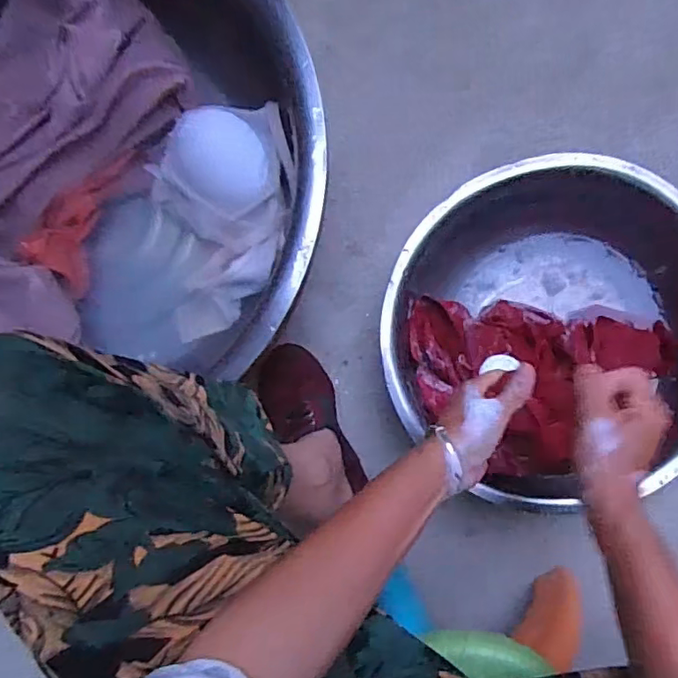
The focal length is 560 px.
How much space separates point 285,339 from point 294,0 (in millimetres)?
387

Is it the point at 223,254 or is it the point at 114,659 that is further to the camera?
the point at 223,254

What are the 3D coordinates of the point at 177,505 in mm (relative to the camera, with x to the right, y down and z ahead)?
(-91, 97, 323)

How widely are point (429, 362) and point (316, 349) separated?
0.473ft

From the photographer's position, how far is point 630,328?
631 mm

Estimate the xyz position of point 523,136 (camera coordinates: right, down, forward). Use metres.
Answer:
(0.231, -0.247, 0.713)

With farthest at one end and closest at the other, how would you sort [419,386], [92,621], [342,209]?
[342,209]
[419,386]
[92,621]

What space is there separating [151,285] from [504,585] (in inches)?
21.97

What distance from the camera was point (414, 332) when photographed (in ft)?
2.110

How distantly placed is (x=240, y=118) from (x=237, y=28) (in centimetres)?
7.9

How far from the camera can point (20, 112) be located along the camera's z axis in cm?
70.3

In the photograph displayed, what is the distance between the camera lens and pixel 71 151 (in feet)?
2.279

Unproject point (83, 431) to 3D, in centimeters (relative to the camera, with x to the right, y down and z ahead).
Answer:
(-12.9, 4.9, 29.8)

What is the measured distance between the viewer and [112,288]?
695 millimetres

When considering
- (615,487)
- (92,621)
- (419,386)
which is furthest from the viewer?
(419,386)

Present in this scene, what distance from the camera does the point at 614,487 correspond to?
1.199 feet

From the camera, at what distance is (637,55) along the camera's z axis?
694 millimetres

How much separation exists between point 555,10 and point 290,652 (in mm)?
764

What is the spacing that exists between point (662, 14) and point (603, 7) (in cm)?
6.9

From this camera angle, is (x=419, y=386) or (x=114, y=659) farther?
(x=419, y=386)

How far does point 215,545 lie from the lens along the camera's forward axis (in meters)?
0.333

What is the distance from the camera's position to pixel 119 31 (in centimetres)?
67.7
